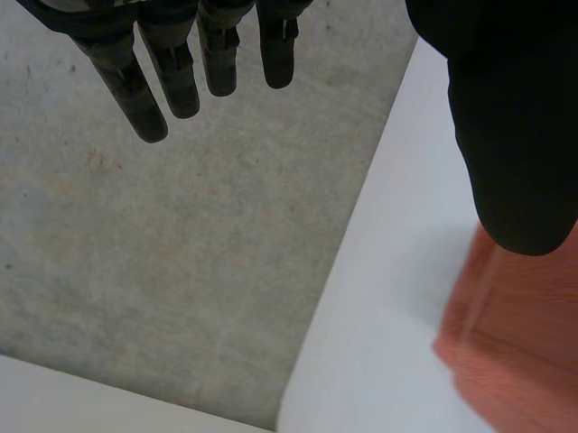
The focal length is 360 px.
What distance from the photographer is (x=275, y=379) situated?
0.599 m

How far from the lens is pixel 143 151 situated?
0.548 meters

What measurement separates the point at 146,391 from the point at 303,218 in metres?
0.379

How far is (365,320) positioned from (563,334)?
247 mm

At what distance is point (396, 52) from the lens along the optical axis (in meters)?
0.612

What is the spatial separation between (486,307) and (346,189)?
1.273ft

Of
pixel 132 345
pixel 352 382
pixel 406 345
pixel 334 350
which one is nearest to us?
pixel 406 345

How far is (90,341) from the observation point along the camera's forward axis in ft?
1.803

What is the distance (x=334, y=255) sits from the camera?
60.4 cm

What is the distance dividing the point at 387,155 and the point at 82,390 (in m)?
0.579

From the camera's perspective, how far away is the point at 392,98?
61.3 cm

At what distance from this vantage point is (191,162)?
0.561 m

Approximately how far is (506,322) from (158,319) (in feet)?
1.637

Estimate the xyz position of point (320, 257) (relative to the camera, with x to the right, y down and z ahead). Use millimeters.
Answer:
(51, 64, 602)

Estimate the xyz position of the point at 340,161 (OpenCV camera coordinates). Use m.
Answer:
(0.085, -0.098, 0.601)

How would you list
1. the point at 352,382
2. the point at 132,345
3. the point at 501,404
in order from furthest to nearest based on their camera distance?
1. the point at 132,345
2. the point at 352,382
3. the point at 501,404

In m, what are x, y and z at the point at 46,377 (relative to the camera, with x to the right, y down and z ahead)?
(-0.361, 0.235, 0.521)

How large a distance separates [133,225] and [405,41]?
0.552 meters

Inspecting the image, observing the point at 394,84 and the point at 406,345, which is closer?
the point at 406,345

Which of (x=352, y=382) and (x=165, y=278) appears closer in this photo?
(x=352, y=382)

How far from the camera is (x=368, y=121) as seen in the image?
607mm

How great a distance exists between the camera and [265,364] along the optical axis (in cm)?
59.5
